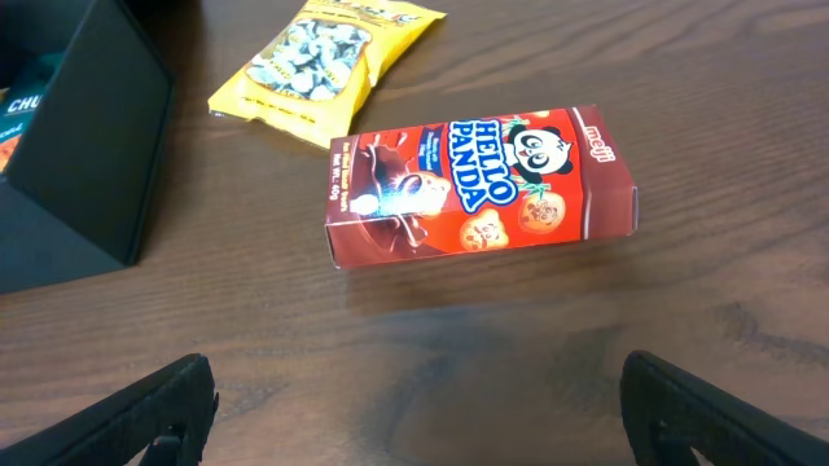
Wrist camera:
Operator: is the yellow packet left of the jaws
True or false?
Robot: true
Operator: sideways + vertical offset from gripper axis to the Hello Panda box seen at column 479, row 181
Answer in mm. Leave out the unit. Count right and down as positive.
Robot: [31, -12]
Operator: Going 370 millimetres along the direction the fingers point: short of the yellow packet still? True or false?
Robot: false
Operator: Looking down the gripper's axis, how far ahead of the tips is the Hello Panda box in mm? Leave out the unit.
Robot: 114
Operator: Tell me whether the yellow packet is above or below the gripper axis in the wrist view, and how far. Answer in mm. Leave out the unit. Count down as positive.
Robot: -59
